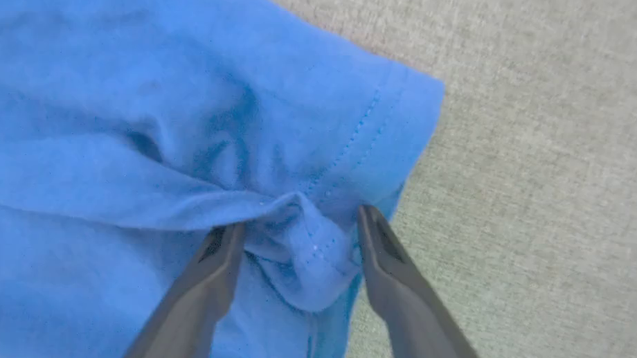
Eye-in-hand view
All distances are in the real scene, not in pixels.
distance from point 539,25 to point 579,251? A rough figure will do. Answer: 8 cm
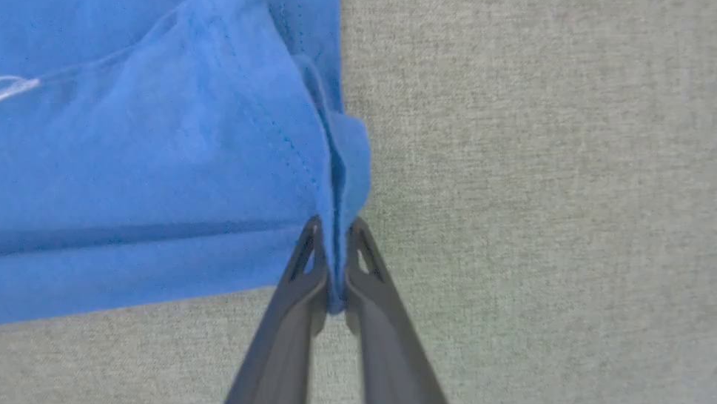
distance from point 556,332 to point 376,64? A rough figure will do. Answer: 11 cm
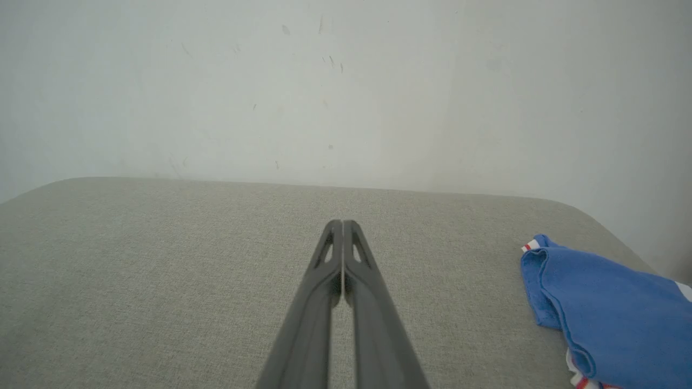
distance from point 106,67 to point 626,358? A rough figure will do. Answer: 87 cm
